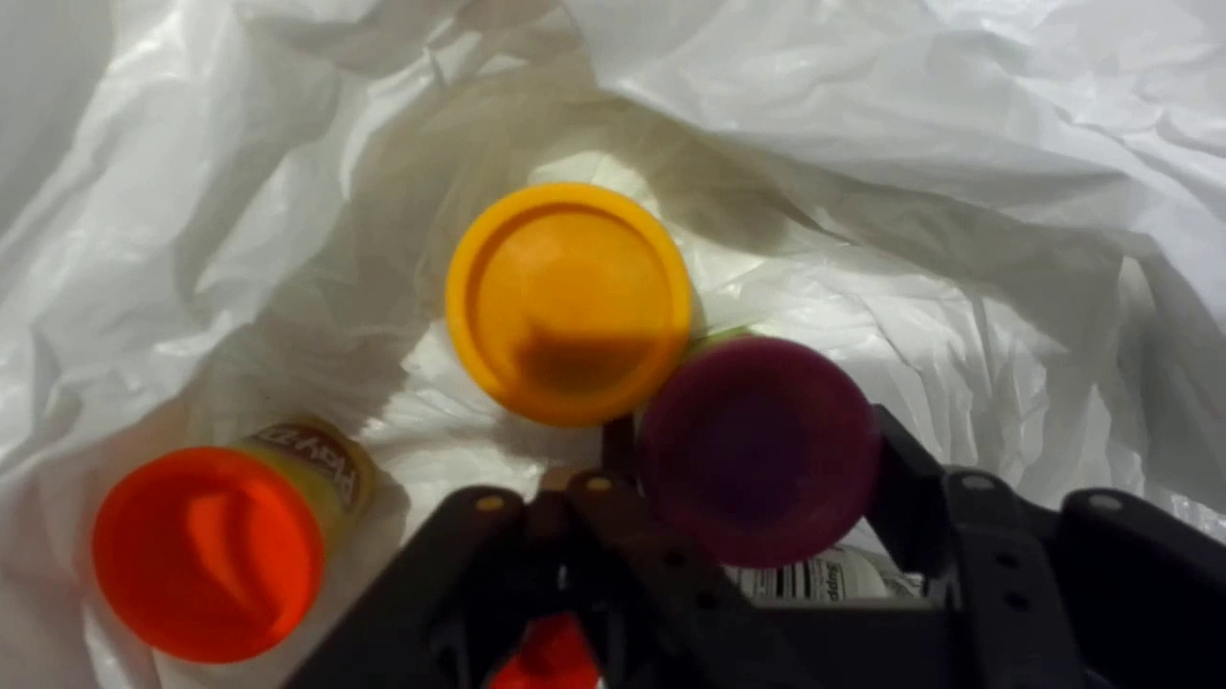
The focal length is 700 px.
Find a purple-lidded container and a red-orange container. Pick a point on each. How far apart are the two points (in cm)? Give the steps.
Purple-lidded container: at (760, 458), depth ≈ 14.8 cm
Red-orange container: at (210, 556), depth ≈ 16.4 cm
Difference across the image ≈ 12.8 cm
Depth difference = 16.4 − 14.8 = 1.6 cm
Distance = √(difference across the image² + depth difference²) = √(12.8² + 1.6²) = 12.9 cm
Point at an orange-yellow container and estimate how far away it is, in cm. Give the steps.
Position in the image: (571, 304)
Edge pixels: (472, 224), (663, 382)
Apparent size = √((663 − 472)² + (382 − 224)²) = 248 px
Real size ≈ 5.0 cm
Distance = focal length × real size ÷ apparent size = 700 × 5.0 ÷ 248 = 14.1 cm
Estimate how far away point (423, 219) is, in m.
0.191
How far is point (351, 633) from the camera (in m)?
0.088
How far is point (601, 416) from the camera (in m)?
0.146
